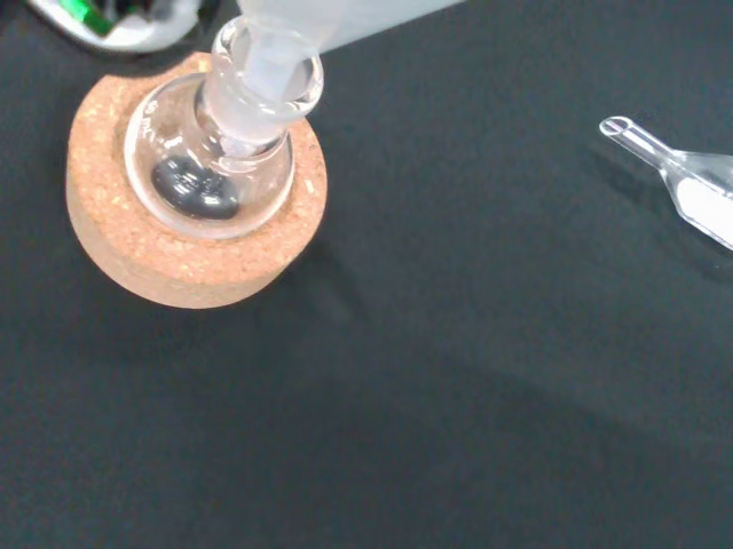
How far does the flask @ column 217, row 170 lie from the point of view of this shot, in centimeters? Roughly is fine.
Looks like 20 centimeters.
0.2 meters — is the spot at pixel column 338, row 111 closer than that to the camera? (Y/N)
N
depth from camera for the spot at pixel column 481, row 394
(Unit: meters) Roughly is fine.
It's about 0.27 meters away.
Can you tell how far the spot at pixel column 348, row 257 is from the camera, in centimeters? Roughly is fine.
Around 26 centimeters.
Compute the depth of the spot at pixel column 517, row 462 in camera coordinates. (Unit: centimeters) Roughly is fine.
Roughly 26 centimeters.
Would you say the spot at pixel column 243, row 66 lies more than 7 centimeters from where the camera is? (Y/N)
Y
